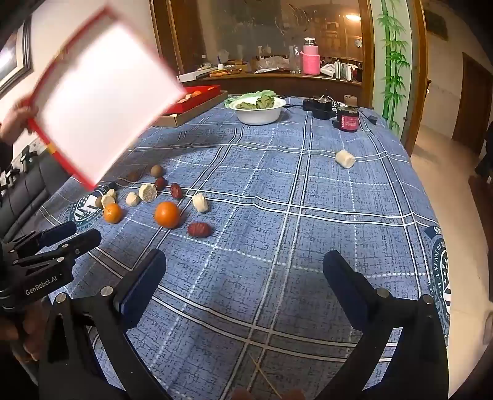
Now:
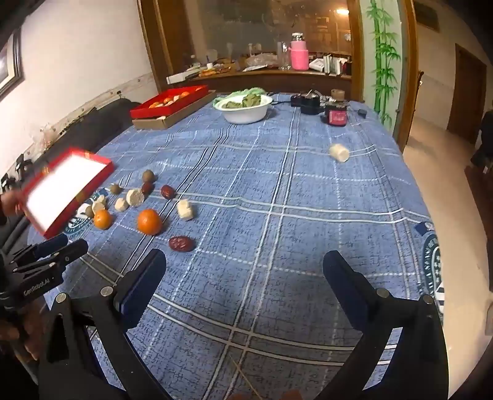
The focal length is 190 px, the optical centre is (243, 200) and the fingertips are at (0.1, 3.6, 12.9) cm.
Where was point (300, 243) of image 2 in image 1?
[318, 243]
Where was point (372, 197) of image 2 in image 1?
[385, 201]
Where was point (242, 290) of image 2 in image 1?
[262, 288]
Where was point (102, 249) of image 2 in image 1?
[112, 244]
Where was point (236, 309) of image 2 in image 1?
[256, 307]
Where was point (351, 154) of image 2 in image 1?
[363, 159]
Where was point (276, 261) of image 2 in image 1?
[295, 259]
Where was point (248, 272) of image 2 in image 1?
[267, 270]
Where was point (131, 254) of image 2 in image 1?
[143, 250]
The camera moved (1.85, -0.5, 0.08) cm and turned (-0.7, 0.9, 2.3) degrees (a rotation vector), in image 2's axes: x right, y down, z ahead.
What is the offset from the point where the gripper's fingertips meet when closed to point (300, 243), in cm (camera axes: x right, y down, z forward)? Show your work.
Same point in image 1: (318, 243)
Lens distortion: too large to triangulate
Depth ~ 18.3 cm
Right of the camera ~ 5.8 cm
Down from the camera ~ 4.4 cm
Offset = (right, down, depth) - fingertips = (5.8, 4.4, 18.3) - (0.1, 3.6, 12.9) = (5.7, 0.8, 5.4) cm
Between the fingers? no
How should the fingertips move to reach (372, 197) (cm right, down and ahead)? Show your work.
Same point in image 1: (385, 201)
Lens distortion: too large to triangulate
Depth ~ 19.9 cm
Right of the camera ~ 16.2 cm
Down from the camera ~ -0.4 cm
Offset = (right, down, depth) - fingertips = (16.2, -0.4, 19.9) - (0.1, 3.6, 12.9) = (16.1, -4.0, 7.0) cm
Between the fingers? no
